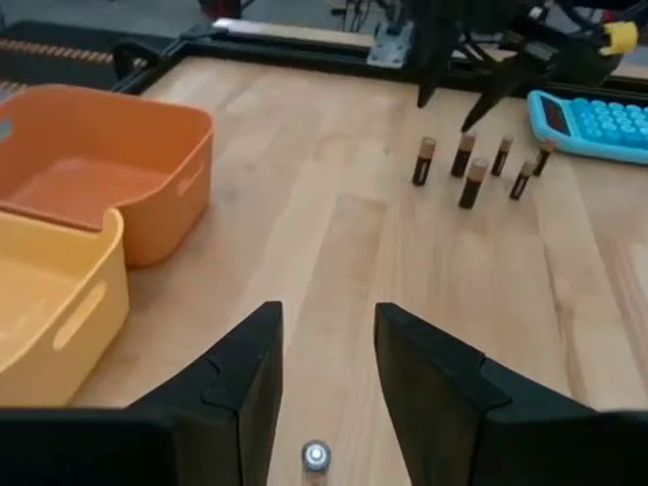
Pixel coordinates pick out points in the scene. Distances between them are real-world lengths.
dist the point at (305, 192) to the point at (15, 365)? A rough figure will do. About 287 mm.
What's the distance from my viewpoint to the point at (15, 365)? A rough figure will do. About 203 mm.
Taking depth into account, what's the distance between the point at (38, 37) and the point at (316, 61)? A rough figure will do. About 3290 mm.
How far from the point at (467, 323) is the point at (258, 373)? A rough figure will do. About 287 mm.
What's the z-distance of the point at (258, 373) from the camera? A rough figure will do. About 68 mm.
What's the camera's distance to the point at (305, 192)? A rough figure will do. About 433 mm.
In terms of distance to the camera, which is greater: the point at (467, 323) or the point at (316, 61)? The point at (316, 61).
